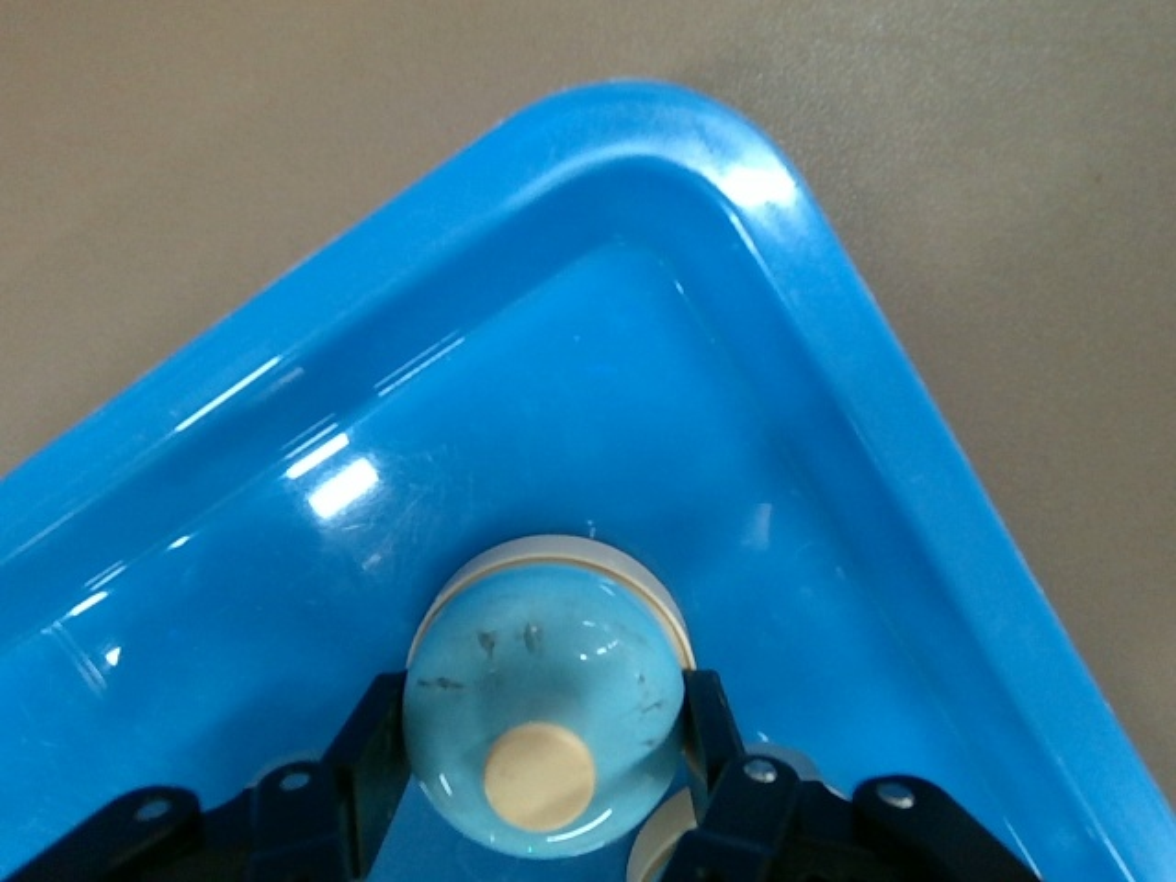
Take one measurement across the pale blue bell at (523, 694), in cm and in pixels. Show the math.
Actual span ≈ 5.5 cm
Endpoints: (405, 686), (682, 706)
Span in pixels = √((682 - 405)² + (706 - 686)²) = 278 px
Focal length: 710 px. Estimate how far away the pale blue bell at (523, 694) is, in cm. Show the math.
Depth = focal length · actual span / span in pixels = 710 · 5.5 / 278 = 14.0 cm
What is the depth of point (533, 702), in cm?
13.0
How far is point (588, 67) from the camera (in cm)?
15.0
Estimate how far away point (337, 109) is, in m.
0.15
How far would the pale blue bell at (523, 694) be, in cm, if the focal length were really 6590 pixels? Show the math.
Depth = focal length · actual span / span in pixels = 6590 · 5.5 / 278 = 130.4 cm
